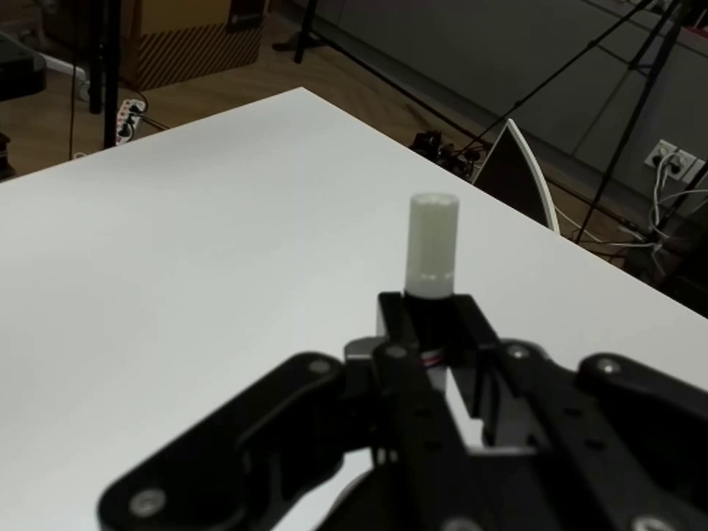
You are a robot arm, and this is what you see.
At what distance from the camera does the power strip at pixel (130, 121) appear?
Roughly 176.4 cm from the viewpoint.
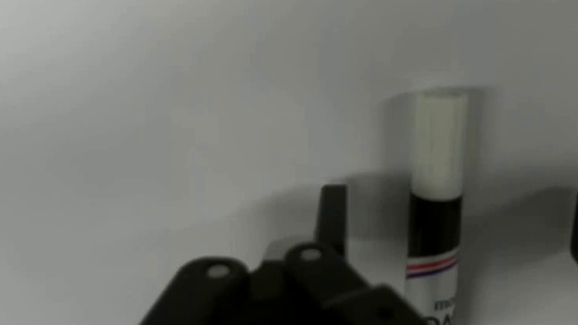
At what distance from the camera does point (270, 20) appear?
Roughly 15.7 cm from the viewpoint.
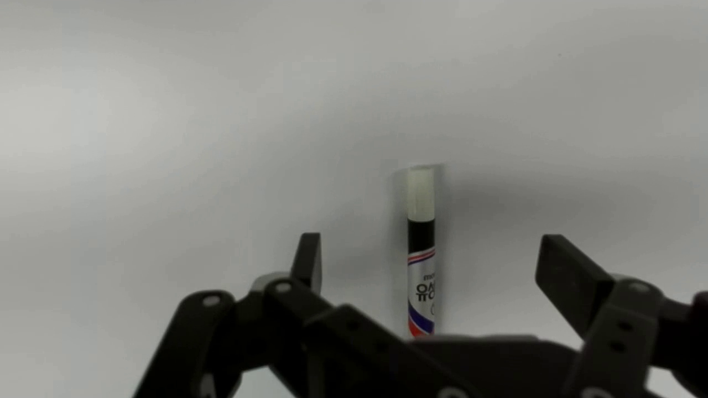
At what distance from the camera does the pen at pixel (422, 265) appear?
Roughly 22.8 cm from the viewpoint.
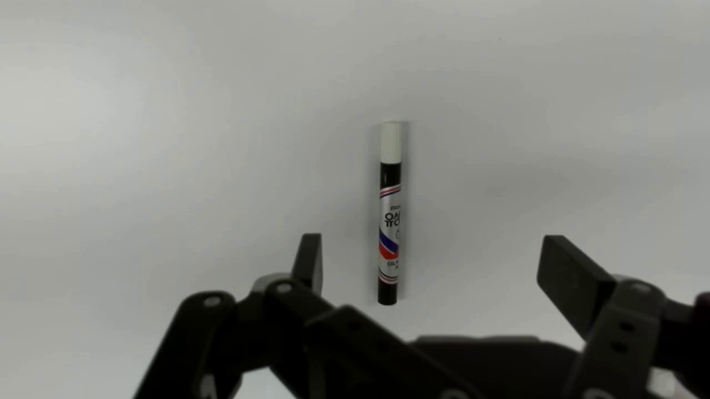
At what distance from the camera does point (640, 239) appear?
Roughly 31.3 cm from the viewpoint.
